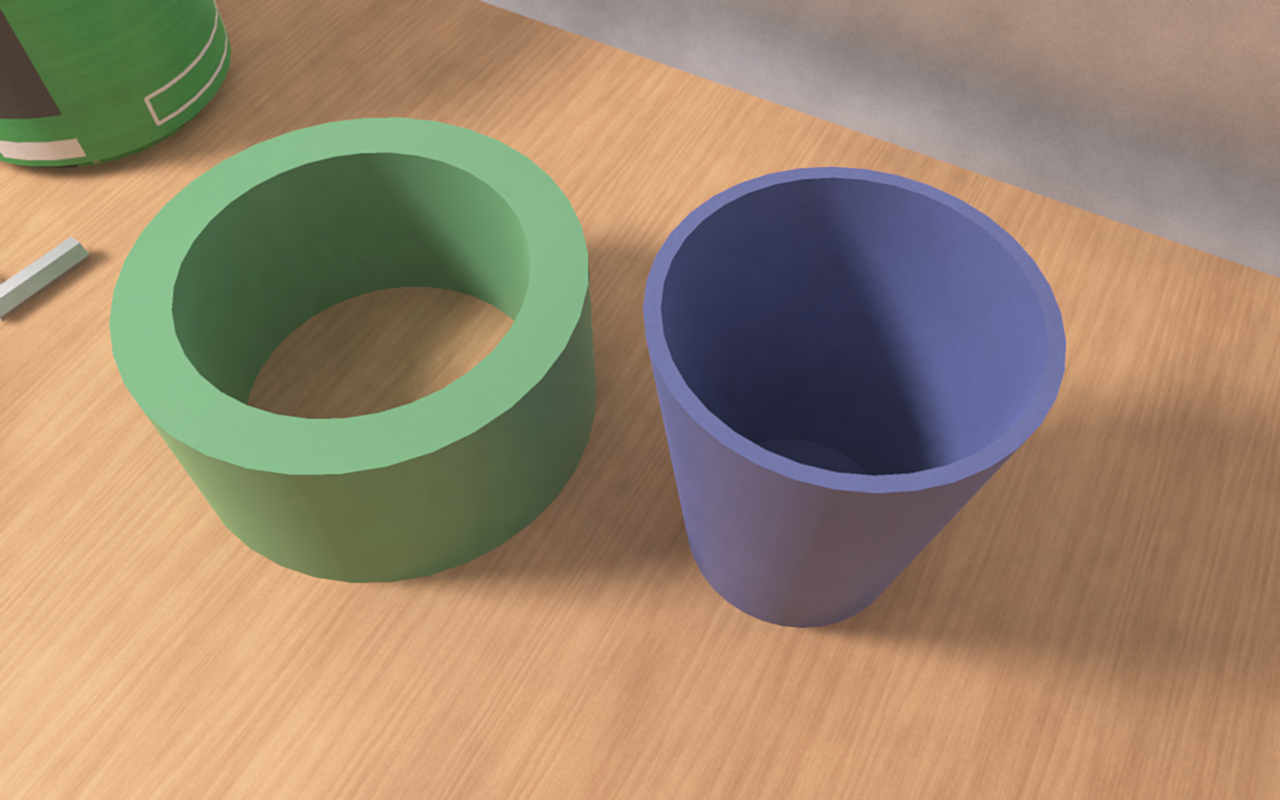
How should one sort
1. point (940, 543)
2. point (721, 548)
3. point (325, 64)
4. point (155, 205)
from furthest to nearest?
point (325, 64) → point (155, 205) → point (940, 543) → point (721, 548)

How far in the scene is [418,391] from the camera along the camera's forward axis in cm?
25.9

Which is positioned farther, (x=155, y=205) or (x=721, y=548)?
(x=155, y=205)

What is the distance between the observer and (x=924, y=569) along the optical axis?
0.758ft

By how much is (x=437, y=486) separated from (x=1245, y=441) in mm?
197

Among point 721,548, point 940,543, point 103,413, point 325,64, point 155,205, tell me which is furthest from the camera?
point 325,64

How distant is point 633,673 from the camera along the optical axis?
217mm

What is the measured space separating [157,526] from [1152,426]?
24.3 centimetres

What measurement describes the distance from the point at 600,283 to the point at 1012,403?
0.133 m

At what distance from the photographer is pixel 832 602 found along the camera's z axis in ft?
0.675

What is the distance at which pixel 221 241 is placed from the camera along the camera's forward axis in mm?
233

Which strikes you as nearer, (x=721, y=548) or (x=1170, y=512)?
(x=721, y=548)

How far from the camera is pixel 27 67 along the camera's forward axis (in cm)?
27.1

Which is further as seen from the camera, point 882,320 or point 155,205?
point 155,205

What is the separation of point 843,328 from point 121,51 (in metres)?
0.214

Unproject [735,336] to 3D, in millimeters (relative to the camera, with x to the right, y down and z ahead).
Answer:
(20, -13, 214)

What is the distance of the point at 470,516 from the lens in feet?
0.712

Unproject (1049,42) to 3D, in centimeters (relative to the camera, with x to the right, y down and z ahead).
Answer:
(12.0, -10.5, 29.6)

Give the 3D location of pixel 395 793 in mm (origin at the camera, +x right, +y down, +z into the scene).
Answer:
(-49, 79, 203)

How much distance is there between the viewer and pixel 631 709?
21.3 cm

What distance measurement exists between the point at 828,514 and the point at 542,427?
0.244ft

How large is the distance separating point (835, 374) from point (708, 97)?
0.135m

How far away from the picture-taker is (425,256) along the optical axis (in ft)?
0.881
